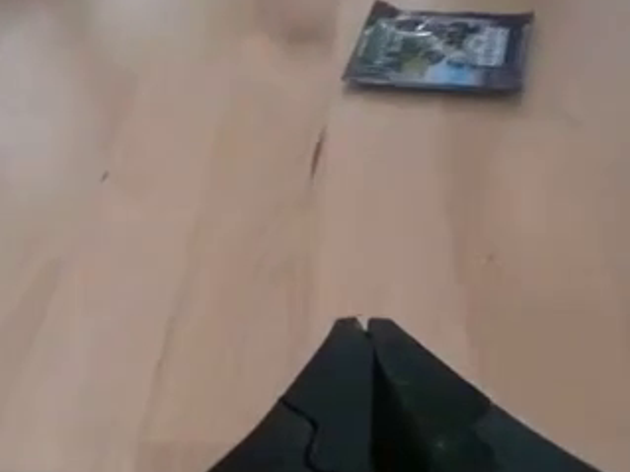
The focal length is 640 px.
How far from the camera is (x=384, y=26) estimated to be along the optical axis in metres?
0.309

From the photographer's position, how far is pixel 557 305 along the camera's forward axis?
0.197 metres

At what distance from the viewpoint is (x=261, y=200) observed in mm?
242

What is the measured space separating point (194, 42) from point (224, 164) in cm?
10.0

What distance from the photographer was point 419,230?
22.4 centimetres

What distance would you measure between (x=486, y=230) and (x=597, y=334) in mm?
50

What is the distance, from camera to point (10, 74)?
32.5 cm

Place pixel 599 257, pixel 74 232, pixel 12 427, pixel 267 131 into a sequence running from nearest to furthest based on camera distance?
pixel 12 427 < pixel 599 257 < pixel 74 232 < pixel 267 131

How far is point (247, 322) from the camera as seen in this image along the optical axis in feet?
0.670

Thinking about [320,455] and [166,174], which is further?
[166,174]

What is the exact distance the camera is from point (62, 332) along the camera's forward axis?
0.209 metres

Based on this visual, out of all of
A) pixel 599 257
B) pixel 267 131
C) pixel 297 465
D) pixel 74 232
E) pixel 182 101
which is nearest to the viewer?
pixel 297 465

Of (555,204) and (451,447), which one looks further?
(555,204)

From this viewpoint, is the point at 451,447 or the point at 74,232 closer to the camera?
the point at 451,447

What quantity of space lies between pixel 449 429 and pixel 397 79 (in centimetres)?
22.6

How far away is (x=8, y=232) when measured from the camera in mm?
245

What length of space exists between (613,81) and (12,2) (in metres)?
0.333

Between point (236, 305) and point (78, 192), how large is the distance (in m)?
0.093

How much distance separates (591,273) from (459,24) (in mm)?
149

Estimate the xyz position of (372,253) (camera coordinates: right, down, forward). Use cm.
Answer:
(1.9, 0.6, 21.9)

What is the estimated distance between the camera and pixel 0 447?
0.183m

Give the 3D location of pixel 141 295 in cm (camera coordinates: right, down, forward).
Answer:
(-5.9, 2.0, 21.7)

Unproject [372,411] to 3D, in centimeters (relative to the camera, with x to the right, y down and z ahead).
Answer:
(0.7, 2.2, 8.1)
